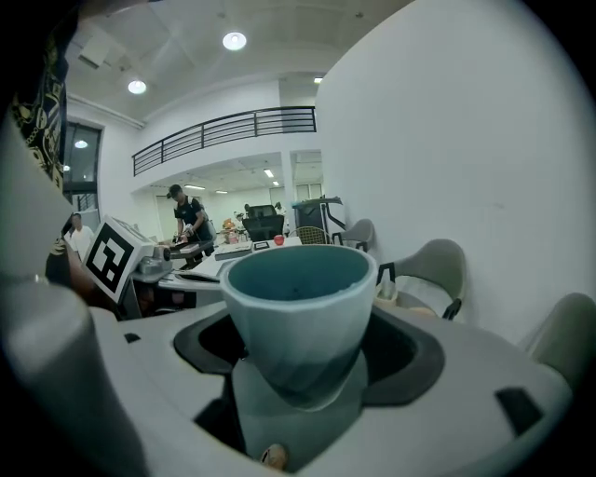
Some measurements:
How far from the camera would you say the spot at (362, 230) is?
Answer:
59.1 inches
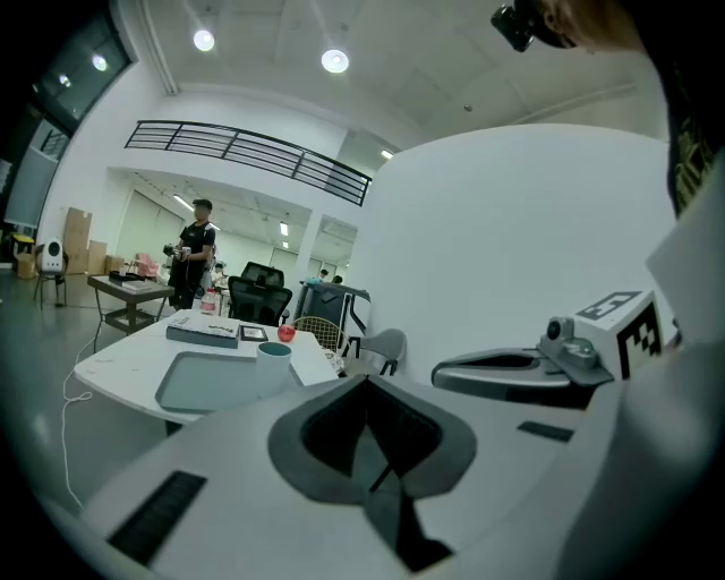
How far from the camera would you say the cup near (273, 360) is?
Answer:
12.7 inches
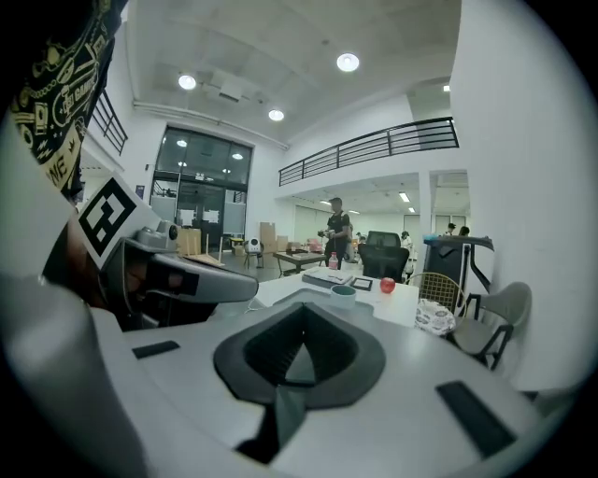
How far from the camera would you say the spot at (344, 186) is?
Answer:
156.1 inches
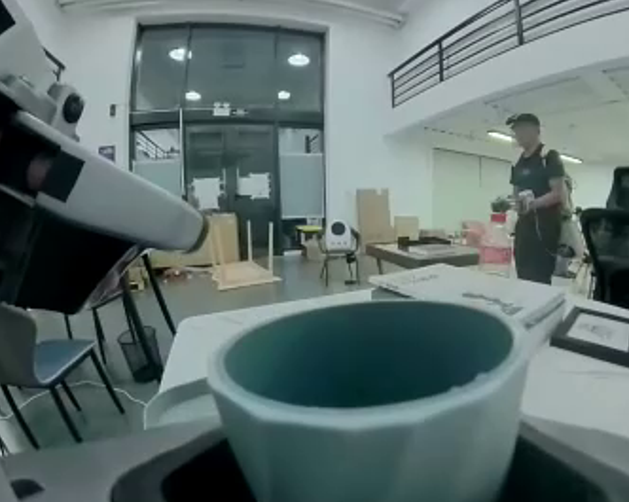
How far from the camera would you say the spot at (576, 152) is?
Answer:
165.5 inches
